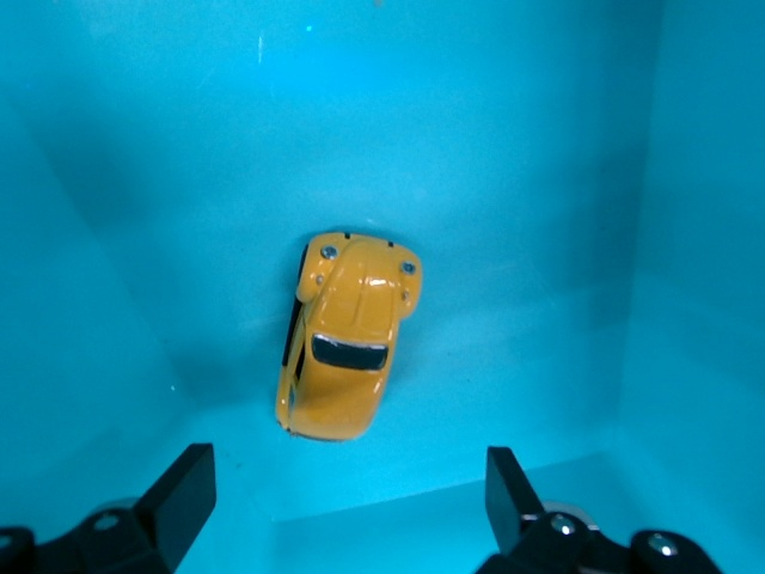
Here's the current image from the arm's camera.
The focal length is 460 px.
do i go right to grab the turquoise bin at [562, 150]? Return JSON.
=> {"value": true}
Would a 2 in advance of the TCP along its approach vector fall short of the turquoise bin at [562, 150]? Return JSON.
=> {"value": false}
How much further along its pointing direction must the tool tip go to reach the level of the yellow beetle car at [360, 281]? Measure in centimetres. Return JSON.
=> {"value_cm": 1.9}
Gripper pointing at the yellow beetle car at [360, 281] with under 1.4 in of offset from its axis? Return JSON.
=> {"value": false}
